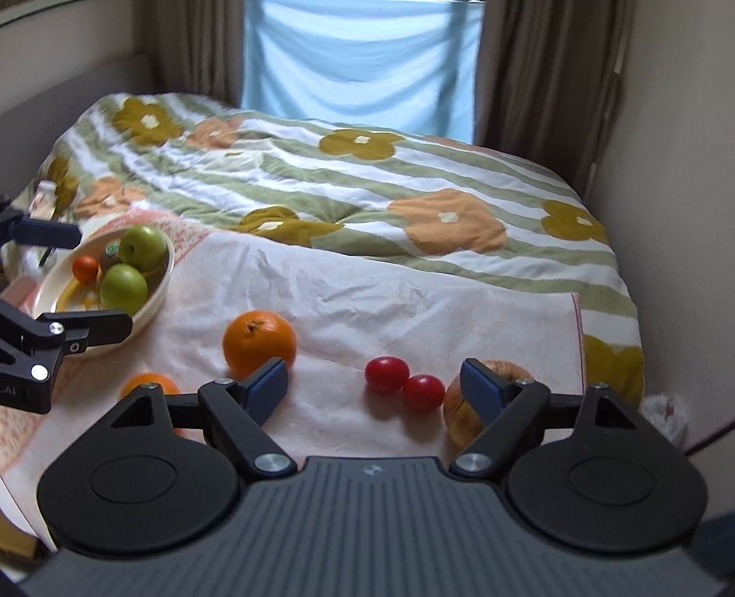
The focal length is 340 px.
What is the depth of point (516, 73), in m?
1.045
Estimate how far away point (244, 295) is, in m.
0.326
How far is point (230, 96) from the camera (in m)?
1.425
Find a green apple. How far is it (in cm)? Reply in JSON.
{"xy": [123, 289], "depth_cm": 25.9}
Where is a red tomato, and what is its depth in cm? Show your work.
Position in the image: (386, 374)
Endpoints: (364, 374), (409, 374)
Size in the image = 409 - 364 = 45 px
Actual size ≈ 3.5 cm
Distance = focal length · actual size / size in the image = 340 · 3.5 / 45 = 26.4 cm
